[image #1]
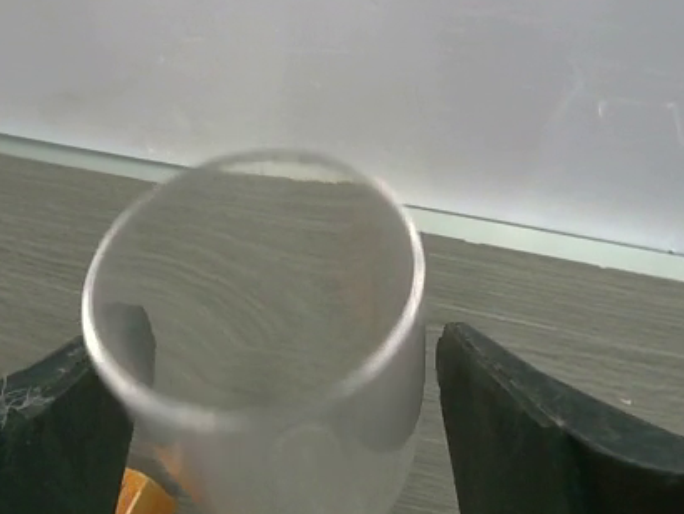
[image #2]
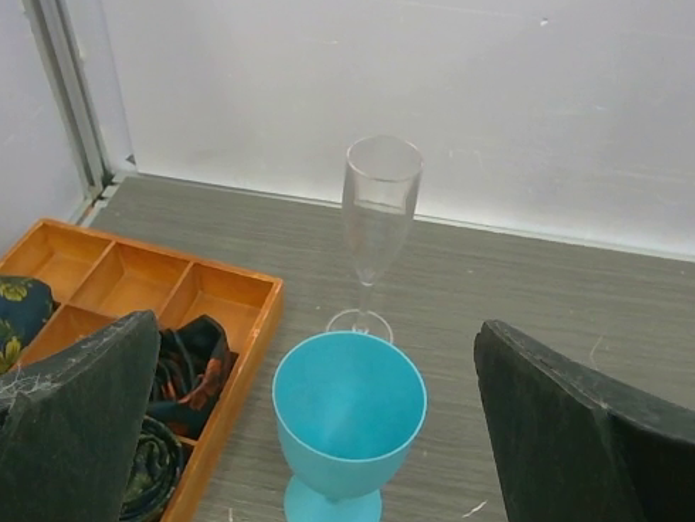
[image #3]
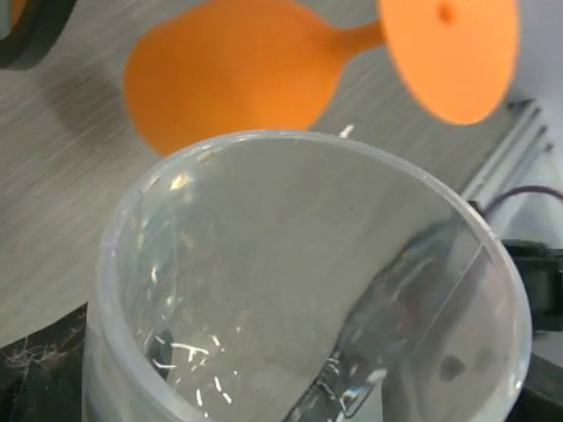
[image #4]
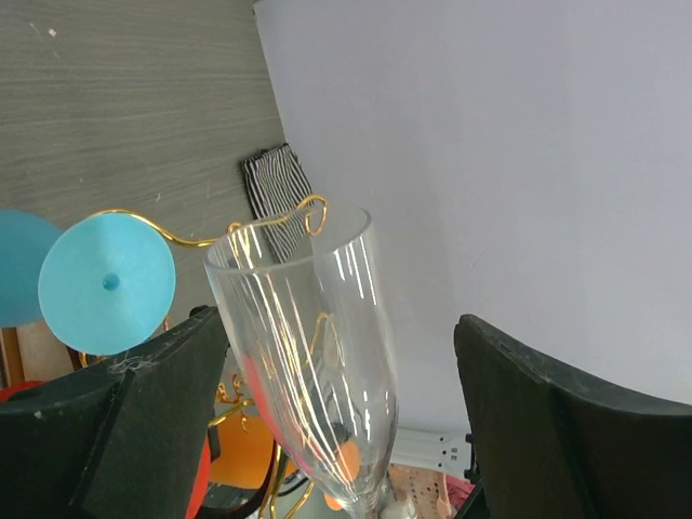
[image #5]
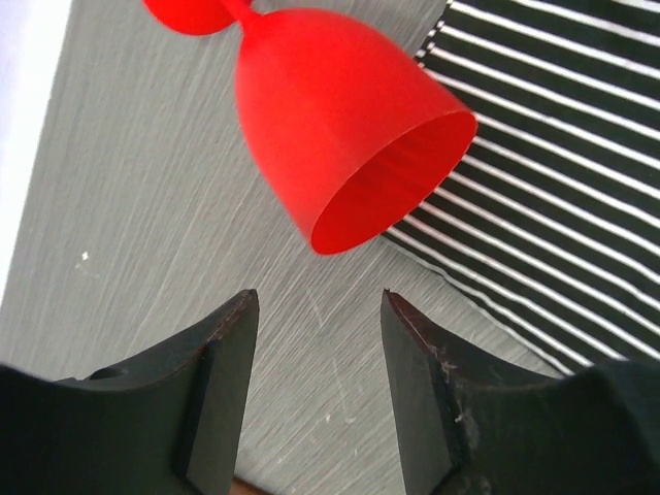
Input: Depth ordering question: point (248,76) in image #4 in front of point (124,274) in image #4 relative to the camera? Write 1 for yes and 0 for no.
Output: 0
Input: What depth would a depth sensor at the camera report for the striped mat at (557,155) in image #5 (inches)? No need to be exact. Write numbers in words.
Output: Seven inches.
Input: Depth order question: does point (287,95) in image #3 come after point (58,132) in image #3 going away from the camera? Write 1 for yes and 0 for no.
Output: 0
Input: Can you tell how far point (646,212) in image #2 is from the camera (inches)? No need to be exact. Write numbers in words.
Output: Twenty-five inches.
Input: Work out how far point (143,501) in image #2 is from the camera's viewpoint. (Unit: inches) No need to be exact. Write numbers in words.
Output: Fourteen inches.
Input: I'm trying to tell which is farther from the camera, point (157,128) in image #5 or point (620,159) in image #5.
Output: Point (157,128) in image #5.
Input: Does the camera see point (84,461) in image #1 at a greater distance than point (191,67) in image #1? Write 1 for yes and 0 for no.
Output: 0
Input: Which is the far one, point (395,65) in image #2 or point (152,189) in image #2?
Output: Point (152,189) in image #2.
